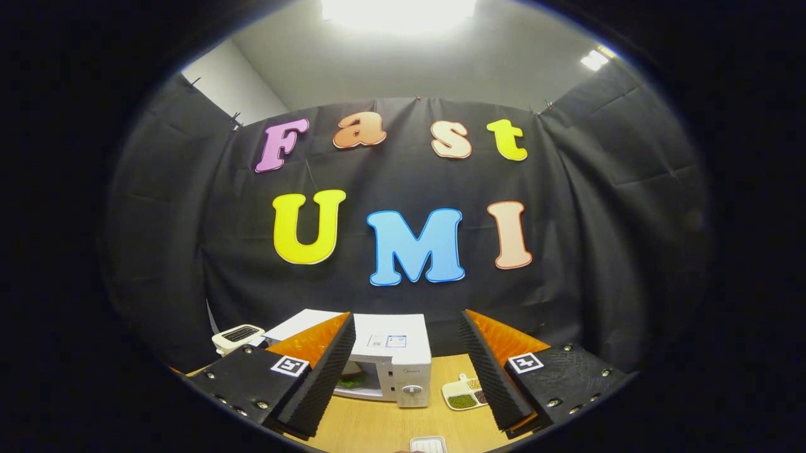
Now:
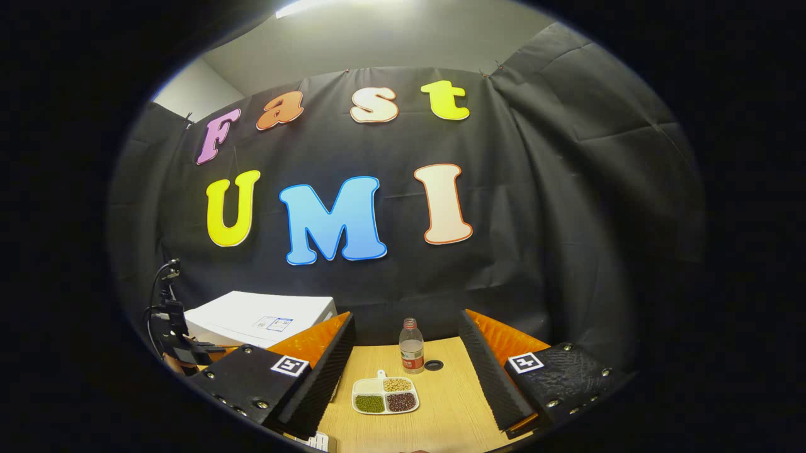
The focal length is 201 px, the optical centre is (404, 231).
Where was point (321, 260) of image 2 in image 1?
[405, 281]
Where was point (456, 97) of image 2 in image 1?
[515, 137]
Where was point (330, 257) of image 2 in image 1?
[414, 279]
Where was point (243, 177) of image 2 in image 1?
[324, 195]
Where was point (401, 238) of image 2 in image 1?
[475, 263]
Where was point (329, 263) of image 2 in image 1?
[413, 285]
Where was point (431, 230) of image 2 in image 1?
[500, 257]
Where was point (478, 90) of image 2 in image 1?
[531, 130]
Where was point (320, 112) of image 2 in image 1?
[402, 140]
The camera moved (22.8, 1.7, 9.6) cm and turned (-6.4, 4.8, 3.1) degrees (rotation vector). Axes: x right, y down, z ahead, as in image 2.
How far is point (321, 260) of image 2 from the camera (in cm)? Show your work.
Match in image 1: (405, 281)
Lens distortion: too large to triangulate
Depth: about 60.5 cm
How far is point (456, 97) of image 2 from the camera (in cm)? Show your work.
Match in image 1: (515, 137)
Lens distortion: too large to triangulate
Depth: about 67.2 cm
